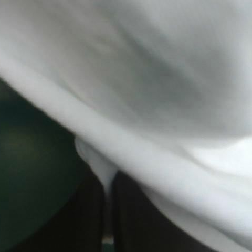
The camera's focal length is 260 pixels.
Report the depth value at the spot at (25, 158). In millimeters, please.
110 mm.
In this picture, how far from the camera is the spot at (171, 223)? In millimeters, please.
74 mm.
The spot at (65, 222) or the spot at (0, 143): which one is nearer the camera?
The spot at (65, 222).
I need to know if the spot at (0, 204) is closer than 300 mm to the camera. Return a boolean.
True
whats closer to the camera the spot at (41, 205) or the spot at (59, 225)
The spot at (59, 225).
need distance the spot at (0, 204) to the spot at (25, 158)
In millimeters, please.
27 mm.
